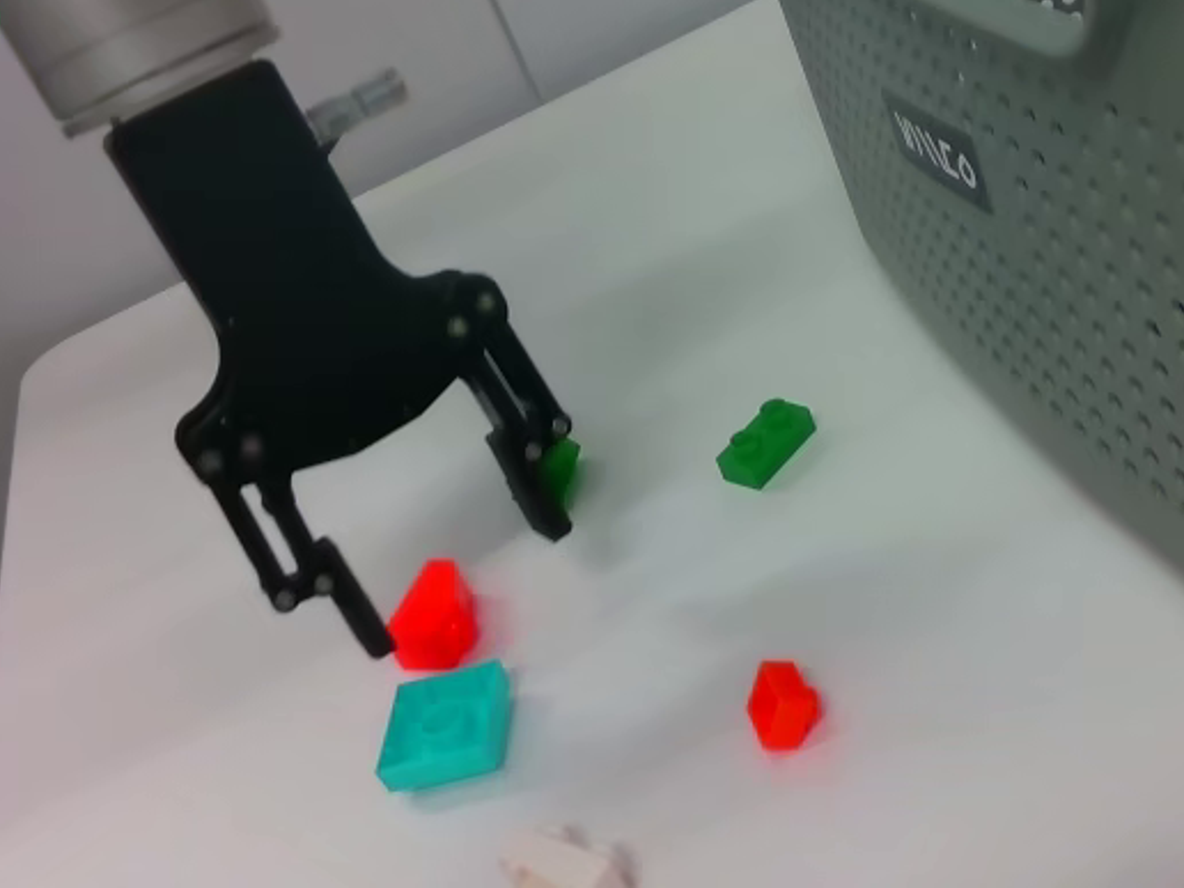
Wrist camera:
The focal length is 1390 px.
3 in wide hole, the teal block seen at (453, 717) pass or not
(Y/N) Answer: Y.
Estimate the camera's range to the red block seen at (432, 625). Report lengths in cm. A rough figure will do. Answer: 42 cm or so.
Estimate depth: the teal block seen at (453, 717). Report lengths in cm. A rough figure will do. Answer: I'd say 38 cm.
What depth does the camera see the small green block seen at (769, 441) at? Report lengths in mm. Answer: Roughly 439 mm from the viewpoint.
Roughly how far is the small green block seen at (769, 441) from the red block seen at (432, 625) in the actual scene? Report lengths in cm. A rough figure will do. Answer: That's roughly 12 cm.
